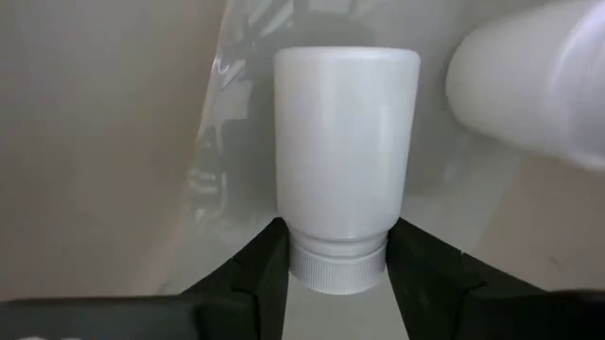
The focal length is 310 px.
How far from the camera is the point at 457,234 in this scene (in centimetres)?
13.0

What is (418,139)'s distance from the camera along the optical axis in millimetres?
117

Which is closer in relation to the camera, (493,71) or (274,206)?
(493,71)

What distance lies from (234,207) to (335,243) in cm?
5.0

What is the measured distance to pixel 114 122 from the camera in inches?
4.36

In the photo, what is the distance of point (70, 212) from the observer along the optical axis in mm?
120

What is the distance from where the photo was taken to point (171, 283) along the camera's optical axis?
13.0 cm

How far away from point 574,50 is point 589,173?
3.58 inches

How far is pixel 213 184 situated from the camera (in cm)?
11.8

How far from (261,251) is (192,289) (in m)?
0.021

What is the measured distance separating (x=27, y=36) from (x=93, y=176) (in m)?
0.050

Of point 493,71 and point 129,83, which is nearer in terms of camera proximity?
point 493,71

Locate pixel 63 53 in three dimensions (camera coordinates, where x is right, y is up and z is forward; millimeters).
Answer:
(-82, 41, 103)

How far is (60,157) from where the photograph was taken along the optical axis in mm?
114

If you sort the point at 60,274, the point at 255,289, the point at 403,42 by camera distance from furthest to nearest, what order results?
1. the point at 60,274
2. the point at 403,42
3. the point at 255,289

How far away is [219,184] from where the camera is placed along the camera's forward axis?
0.119 m

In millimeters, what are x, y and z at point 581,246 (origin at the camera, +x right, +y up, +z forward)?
(124, -33, 135)

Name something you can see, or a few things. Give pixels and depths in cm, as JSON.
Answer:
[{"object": "white pill bottle", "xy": [345, 142], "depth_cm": 7.9}]
